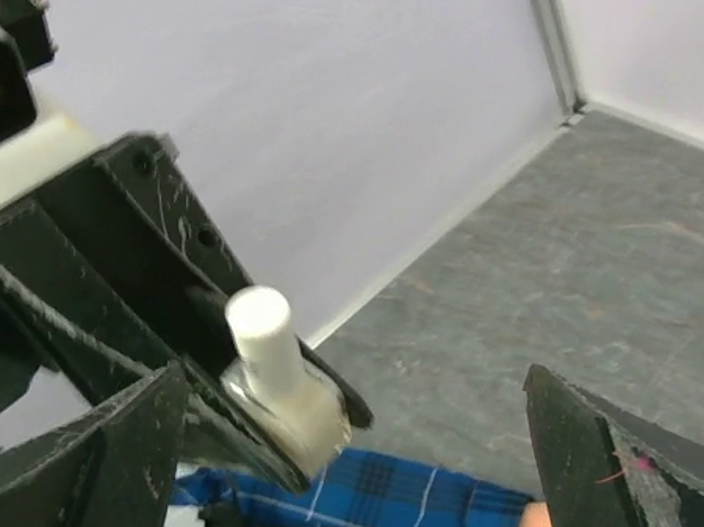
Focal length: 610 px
Now find how far pixel (610, 118) is from pixel (623, 83).
A: 2.0 inches
B: 3.0 inches
Answer: A
Now find how far pixel (129, 465) is from pixel (91, 55).
A: 25.3 inches
B: 53.6 inches
Answer: A
Now find how far pixel (327, 132) is from pixel (166, 430).
A: 17.7 inches
B: 28.4 inches
Answer: B
i need the depth for pixel (327, 132)
A: 32.3 inches
B: 19.0 inches
Answer: A
Camera distance of pixel (111, 169)?
A: 8.1 inches
B: 39.0 inches
C: 17.8 inches
Answer: A
